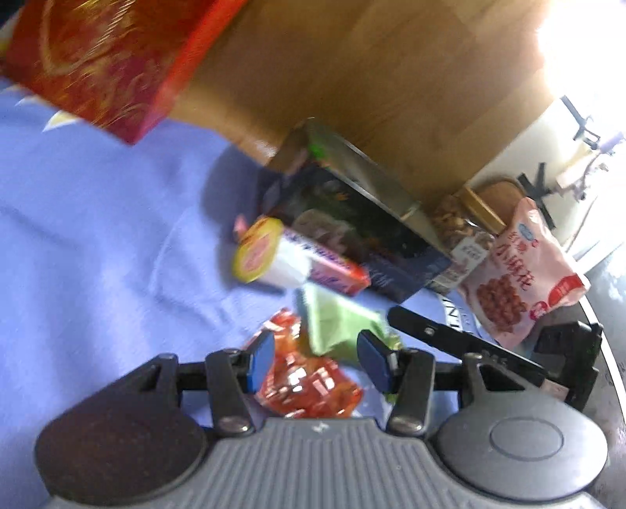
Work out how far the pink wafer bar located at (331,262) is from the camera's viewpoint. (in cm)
The pink wafer bar located at (331,262) sits about 24.6 cm away.

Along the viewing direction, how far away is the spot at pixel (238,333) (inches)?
6.6 in or so.

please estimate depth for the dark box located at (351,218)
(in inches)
It's roughly 9.3 in from the lens.

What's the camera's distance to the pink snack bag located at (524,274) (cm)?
42.3 cm, roughly.

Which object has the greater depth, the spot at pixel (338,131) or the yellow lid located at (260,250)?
The spot at pixel (338,131) sits farther back.

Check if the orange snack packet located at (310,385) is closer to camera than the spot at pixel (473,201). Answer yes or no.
Yes

